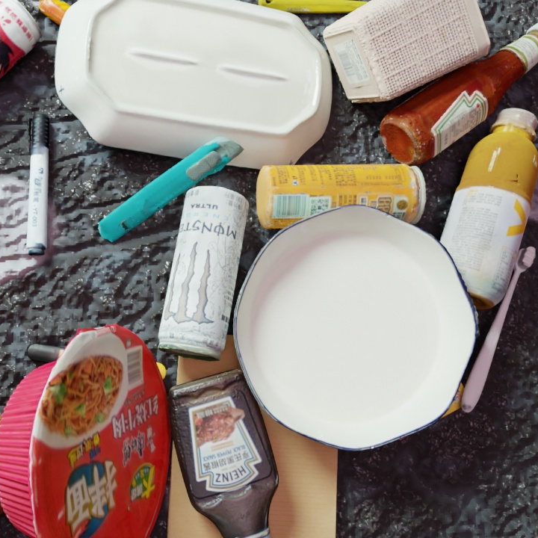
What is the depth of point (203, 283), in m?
0.572
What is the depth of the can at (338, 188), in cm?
63.0
